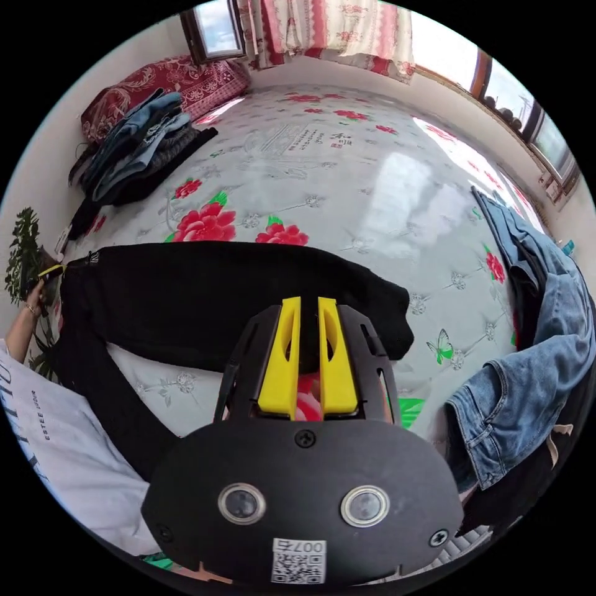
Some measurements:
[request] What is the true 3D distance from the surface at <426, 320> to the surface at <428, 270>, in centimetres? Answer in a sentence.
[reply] The Euclidean distance from the surface at <426, 320> to the surface at <428, 270> measures 8.6 cm.
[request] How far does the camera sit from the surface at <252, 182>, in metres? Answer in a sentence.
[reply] Looking through the camera, the surface at <252, 182> is about 0.311 m away.
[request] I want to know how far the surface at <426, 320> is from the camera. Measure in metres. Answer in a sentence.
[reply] The range from the camera to the surface at <426, 320> is 0.214 m.
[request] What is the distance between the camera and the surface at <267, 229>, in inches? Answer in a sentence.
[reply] Measured from the camera, the surface at <267, 229> is 10.6 in away.
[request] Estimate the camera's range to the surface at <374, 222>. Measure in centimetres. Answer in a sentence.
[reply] From where the picture was taken, the surface at <374, 222> is about 26.5 cm away.
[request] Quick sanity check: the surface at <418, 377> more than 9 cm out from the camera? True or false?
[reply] True
